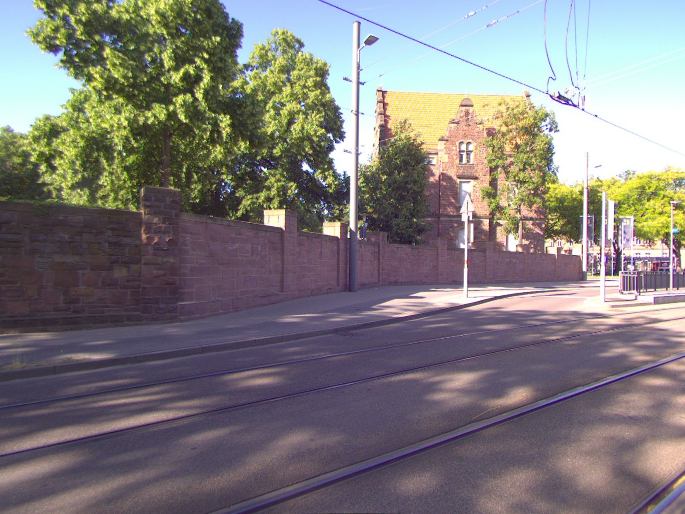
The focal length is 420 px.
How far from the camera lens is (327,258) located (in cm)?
1606

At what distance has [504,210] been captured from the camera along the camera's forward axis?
38700 mm

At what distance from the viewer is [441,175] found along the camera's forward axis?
43077mm

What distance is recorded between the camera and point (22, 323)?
7.88 m

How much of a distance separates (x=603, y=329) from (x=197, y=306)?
9.30m

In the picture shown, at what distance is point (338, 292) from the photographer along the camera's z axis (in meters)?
15.2

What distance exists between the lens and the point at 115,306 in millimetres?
8695

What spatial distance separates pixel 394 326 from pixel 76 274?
6.58 meters

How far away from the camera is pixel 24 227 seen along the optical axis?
7954 mm

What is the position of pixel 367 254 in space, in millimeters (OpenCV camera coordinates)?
(1216, -134, 19914)

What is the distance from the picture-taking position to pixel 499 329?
938 centimetres

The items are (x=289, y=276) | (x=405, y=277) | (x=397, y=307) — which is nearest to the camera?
(x=397, y=307)

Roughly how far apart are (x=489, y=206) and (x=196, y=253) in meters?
39.2

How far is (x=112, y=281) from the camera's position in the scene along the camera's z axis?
866 centimetres

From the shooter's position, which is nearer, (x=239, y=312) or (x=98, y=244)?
(x=98, y=244)

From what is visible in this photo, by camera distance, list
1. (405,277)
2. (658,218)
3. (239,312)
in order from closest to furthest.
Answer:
(239,312) → (405,277) → (658,218)

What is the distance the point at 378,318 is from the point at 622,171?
59615 millimetres

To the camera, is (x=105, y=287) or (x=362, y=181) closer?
(x=105, y=287)

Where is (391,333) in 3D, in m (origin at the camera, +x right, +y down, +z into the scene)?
(1.02, 1.52, 8.75)

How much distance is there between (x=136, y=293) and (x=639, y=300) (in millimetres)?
17456

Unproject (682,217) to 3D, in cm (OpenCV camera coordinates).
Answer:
(3755, -416, 4535)

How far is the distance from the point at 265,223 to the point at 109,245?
14.6ft

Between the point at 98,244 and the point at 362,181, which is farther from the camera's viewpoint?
the point at 362,181
